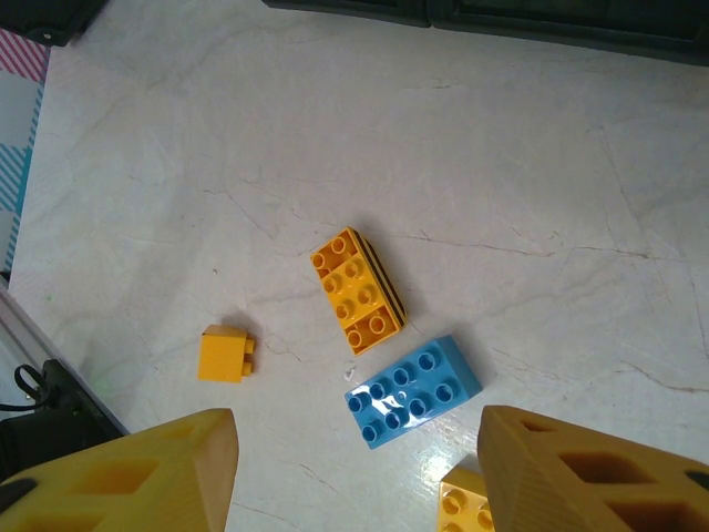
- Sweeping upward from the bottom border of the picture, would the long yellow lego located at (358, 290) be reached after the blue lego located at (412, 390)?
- yes
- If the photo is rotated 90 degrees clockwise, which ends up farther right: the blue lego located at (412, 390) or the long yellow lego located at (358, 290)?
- the long yellow lego
